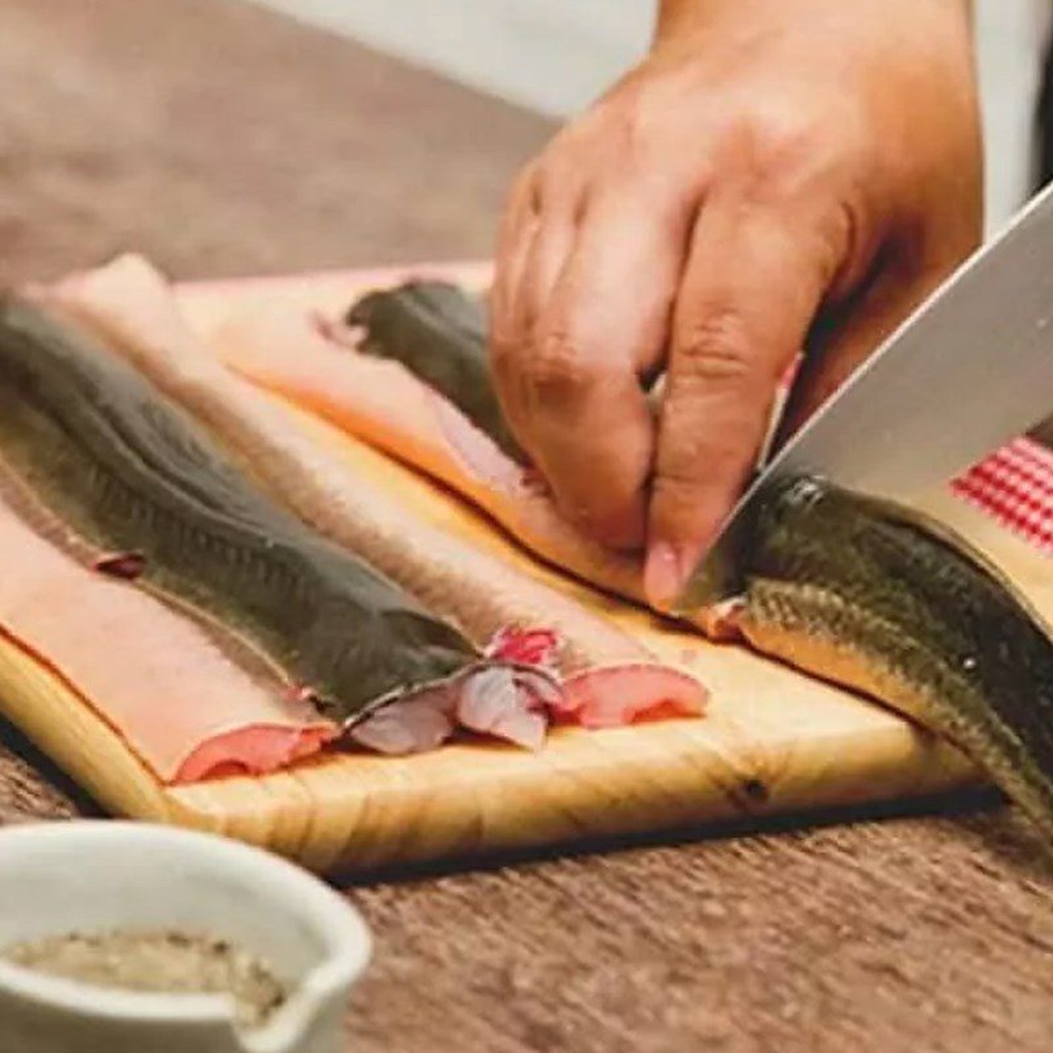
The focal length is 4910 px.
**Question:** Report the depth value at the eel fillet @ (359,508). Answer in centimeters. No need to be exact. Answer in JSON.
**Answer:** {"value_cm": 109}

